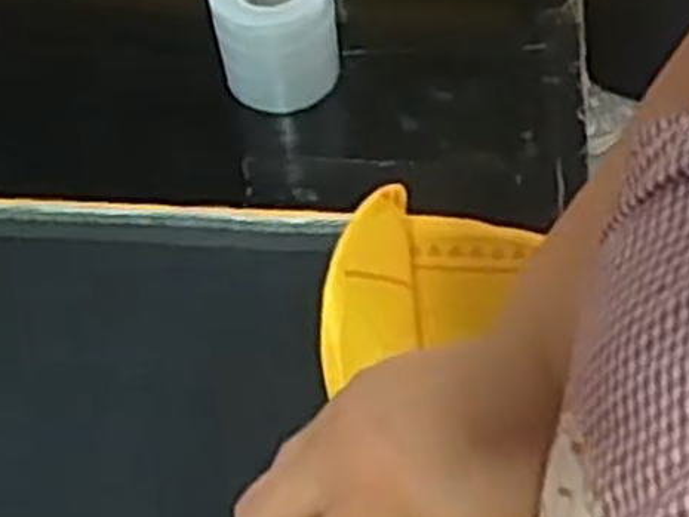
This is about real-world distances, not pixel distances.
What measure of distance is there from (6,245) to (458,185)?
0.224 meters

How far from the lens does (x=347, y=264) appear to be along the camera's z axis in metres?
0.472

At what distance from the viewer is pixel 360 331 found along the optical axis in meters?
0.472

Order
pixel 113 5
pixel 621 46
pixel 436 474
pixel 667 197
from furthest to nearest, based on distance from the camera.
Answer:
1. pixel 621 46
2. pixel 113 5
3. pixel 436 474
4. pixel 667 197

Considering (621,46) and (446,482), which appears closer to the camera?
(446,482)

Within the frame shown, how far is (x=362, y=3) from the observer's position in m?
0.666

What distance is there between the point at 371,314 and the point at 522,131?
0.566 feet

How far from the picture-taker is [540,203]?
56.8cm

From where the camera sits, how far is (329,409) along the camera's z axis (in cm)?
42.6

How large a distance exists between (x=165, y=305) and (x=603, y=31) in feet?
3.266

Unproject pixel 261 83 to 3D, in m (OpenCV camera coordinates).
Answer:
(-0.044, -0.092, 0.605)

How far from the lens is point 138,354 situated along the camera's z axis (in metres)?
0.540

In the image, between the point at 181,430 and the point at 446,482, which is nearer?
the point at 446,482

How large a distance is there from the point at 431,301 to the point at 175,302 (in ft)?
0.393

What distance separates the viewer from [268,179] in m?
0.597

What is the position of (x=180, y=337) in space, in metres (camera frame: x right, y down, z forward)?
(-0.076, 0.036, 0.539)

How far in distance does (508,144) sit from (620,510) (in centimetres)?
37.1

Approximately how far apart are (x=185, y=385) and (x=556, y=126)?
0.230m

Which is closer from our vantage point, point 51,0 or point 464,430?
point 464,430

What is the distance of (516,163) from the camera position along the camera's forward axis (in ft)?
1.918

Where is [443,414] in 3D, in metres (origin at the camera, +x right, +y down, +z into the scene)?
(0.033, 0.052, 0.391)

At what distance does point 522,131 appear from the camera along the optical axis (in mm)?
597

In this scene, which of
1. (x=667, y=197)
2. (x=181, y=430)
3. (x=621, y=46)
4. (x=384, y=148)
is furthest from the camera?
(x=621, y=46)
